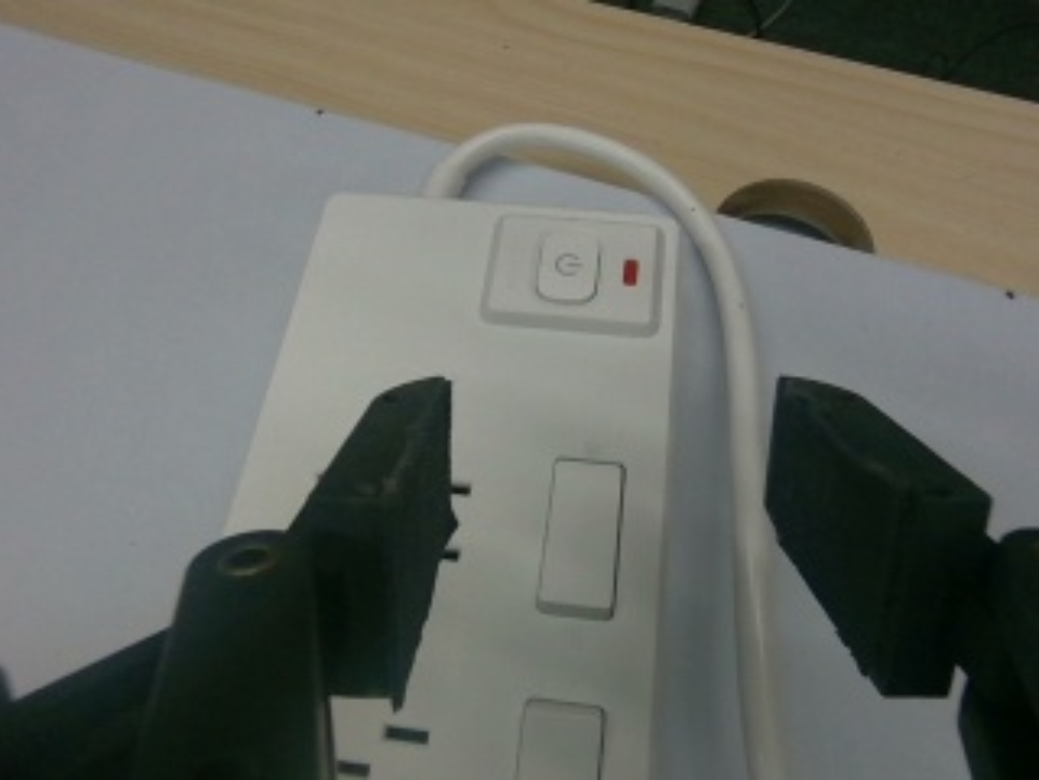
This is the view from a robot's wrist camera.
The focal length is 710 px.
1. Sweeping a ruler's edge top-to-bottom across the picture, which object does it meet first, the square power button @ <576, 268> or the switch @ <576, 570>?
The square power button
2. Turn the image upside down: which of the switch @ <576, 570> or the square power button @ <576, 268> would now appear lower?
The square power button
